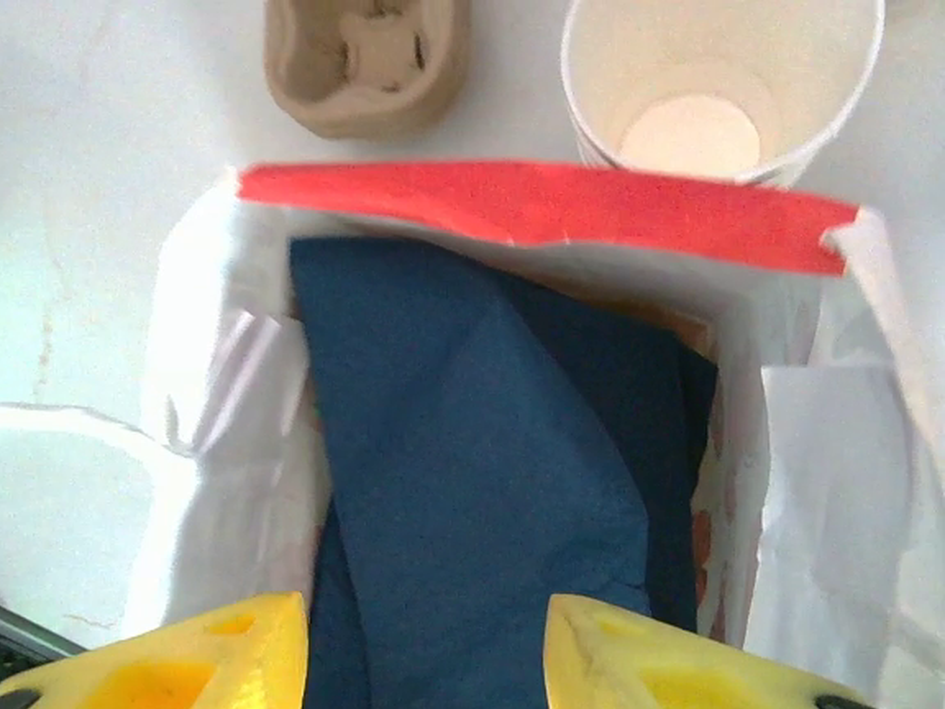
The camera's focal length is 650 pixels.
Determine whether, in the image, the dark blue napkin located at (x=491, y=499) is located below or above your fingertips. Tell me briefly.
The dark blue napkin located at (x=491, y=499) appears above the fingertips in the image.
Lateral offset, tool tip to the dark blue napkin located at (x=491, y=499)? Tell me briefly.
I'd say 0.020 m to the right.
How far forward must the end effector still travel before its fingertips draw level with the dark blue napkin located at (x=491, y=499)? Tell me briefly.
It's 0.087 m.
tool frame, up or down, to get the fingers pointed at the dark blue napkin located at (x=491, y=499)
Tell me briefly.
It's down in the gripper's frame.
